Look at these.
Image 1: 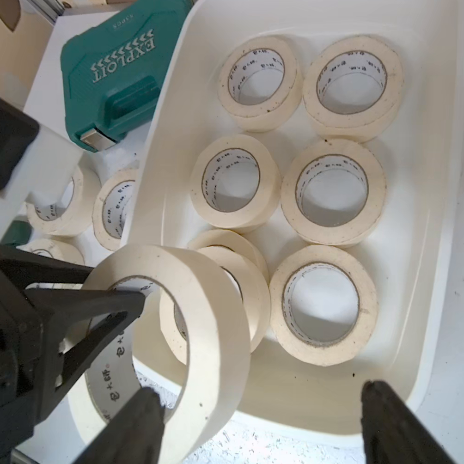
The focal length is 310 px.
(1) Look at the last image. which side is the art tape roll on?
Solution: Right
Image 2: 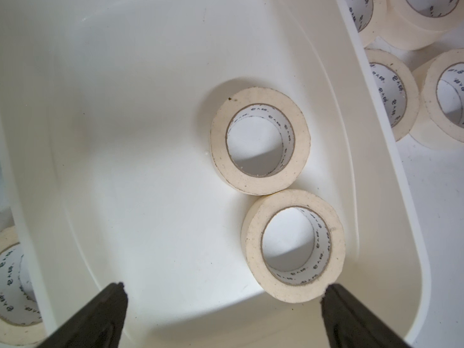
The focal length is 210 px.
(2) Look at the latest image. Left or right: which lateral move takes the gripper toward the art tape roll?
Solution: Left
